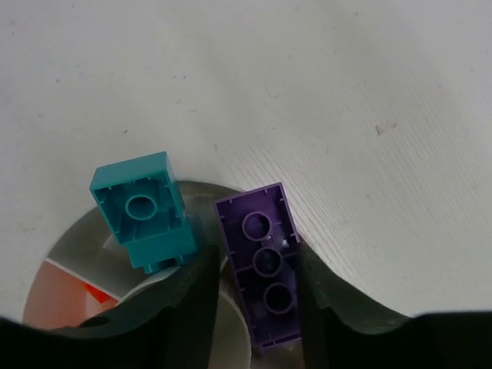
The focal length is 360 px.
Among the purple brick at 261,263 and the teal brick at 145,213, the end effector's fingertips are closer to the purple brick.
